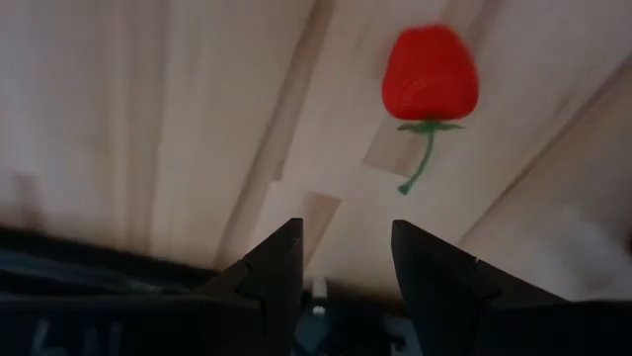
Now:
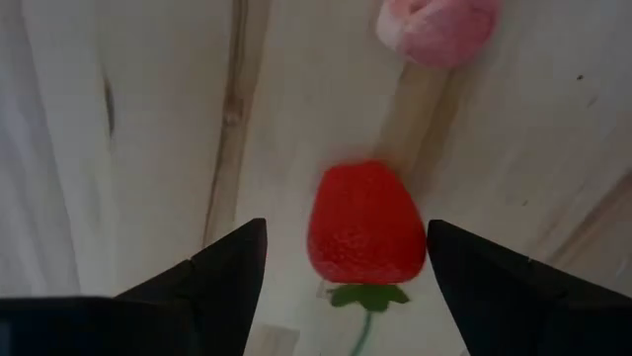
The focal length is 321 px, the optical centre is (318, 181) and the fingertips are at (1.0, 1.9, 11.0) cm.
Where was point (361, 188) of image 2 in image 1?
[427, 45]
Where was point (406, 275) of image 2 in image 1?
[464, 110]
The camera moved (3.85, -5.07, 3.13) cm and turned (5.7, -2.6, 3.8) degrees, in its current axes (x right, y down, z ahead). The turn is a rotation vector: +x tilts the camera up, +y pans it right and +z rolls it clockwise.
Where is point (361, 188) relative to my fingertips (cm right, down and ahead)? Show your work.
Same point in image 1: (427, 45)
Lens distortion: small
With the camera's turn undone = (427, 45) rotated by (-5.7, 2.6, -3.8) degrees = (431, 72)
Shift in y = 72 - 188 = -116 px
Pixels from centre = 72 - 181 = -109 px
Depth = (focal length × move down - pixels from centre × move ahead) / shift = (321 × (-5.07) - (-109) × 3.13) / (-116) = (-1627.47 - (-341.17)) / (-116) = -1286.3 / (-116) = 11.1 cm
Right of the camera = (x - centre x) × depth / focal length = (361 - 318) × 11.1 / 321 = 1.5 cm
Down from the camera = (y - centre y) × depth / focal length = (188 - 181) × 11.1 / 321 = 0.2 cm
Offset = (right, down, depth) - fingertips = (1.5, 0.2, 11.1) - (1.0, 1.9, 11.0) = (0.5, -1.7, 0.1) cm
Between the fingers? maybe
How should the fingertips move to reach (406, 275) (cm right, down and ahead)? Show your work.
Same point in image 1: (464, 110)
Lens distortion: small
With the camera's turn undone = (464, 110) rotated by (-5.7, 2.6, -3.8) degrees = (475, 132)
Shift in y = 132 - 275 = -143 px
Pixels from centre = 132 - 181 = -49 px
Depth = (focal length × move down - pixels from centre × move ahead) / shift = (321 × (-5.07) - (-49) × 3.13) / (-143) = (-1627.47 - (-153.37)) / (-143) = -1474.1 / (-143) = 10.3 cm
Right of the camera = (x - centre x) × depth / focal length = (406 - 318) × 10.3 / 321 = 2.8 cm
Down from the camera = (y - centre y) × depth / focal length = (275 - 181) × 10.3 / 321 = 3.0 cm
Offset = (right, down, depth) - fingertips = (2.8, 3.0, 10.3) - (1.0, 1.9, 11.0) = (1.8, 1.1, -0.7) cm
Between the fingers? yes
